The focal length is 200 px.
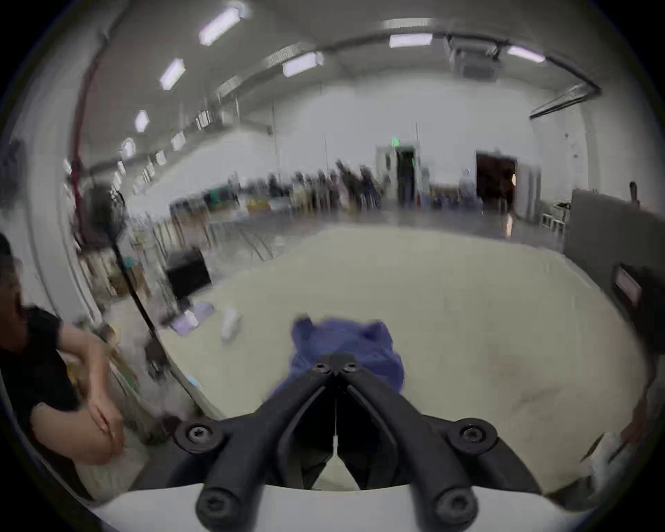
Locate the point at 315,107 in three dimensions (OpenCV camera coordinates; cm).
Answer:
(-64.4, -605.7, 588.6)

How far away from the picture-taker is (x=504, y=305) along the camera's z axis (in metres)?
0.473

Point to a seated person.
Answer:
(36,359)

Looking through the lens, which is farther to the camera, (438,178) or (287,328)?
(438,178)

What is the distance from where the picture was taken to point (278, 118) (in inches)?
254.95

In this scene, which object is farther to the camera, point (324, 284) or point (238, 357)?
point (324, 284)

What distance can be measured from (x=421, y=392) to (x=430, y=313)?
0.811ft

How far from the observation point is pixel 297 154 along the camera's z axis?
6.972 meters

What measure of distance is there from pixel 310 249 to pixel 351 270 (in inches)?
12.38

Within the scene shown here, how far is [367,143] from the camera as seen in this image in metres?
5.989

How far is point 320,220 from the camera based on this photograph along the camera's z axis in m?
3.897

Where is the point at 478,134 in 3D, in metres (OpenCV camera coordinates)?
(4.802, -4.354, 4.358)

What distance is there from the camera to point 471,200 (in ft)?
16.019

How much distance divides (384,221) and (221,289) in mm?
3328

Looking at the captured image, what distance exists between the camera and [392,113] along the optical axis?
5.152 metres

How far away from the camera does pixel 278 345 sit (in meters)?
0.440

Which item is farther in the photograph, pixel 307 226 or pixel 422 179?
pixel 422 179

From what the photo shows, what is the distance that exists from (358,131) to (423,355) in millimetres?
7433

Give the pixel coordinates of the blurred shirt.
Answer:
(345,341)
